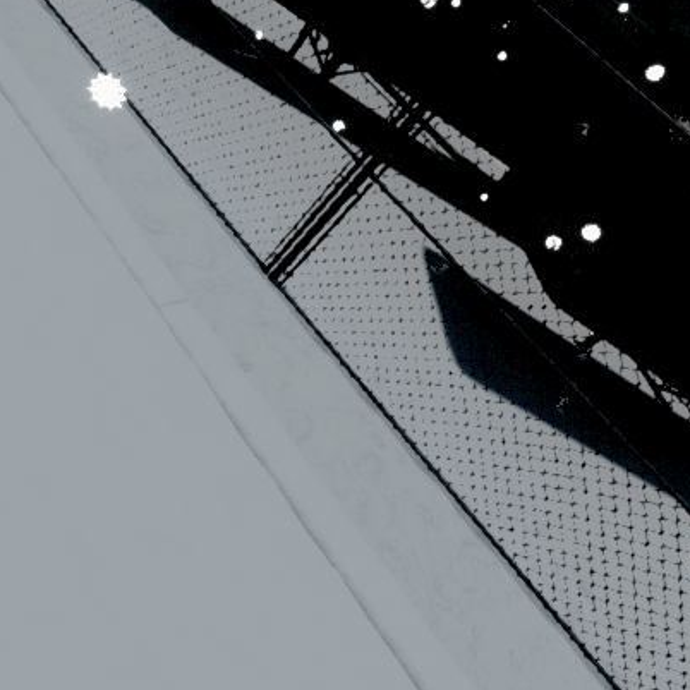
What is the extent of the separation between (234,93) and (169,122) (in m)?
2.43

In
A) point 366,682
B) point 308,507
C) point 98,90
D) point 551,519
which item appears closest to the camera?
point 98,90

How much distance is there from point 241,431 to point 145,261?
1.44m

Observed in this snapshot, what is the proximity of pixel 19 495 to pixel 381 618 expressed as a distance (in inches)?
85.8

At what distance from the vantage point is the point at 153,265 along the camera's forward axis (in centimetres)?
393

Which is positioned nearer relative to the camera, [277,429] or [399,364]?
[277,429]

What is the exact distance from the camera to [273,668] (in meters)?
2.90

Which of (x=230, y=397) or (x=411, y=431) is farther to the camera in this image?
(x=411, y=431)

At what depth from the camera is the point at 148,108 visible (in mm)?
5232

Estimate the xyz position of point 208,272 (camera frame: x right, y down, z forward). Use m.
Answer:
(-1.20, -0.65, 4.62)

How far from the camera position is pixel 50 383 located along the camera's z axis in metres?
2.87

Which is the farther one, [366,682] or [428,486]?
[428,486]

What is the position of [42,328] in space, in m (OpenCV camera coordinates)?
(-1.78, -0.10, 3.02)

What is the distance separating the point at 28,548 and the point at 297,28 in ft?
44.7

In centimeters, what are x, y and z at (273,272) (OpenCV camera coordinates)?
(-70, -71, 512)

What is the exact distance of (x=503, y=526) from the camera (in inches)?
208

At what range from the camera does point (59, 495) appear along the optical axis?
260 centimetres

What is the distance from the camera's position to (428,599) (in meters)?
4.13

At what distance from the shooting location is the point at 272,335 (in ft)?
15.4

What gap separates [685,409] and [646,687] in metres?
8.87

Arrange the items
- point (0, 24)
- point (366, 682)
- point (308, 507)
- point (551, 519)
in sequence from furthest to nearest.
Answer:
point (551, 519)
point (0, 24)
point (308, 507)
point (366, 682)

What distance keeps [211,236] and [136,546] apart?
3001mm

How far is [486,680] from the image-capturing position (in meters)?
4.08
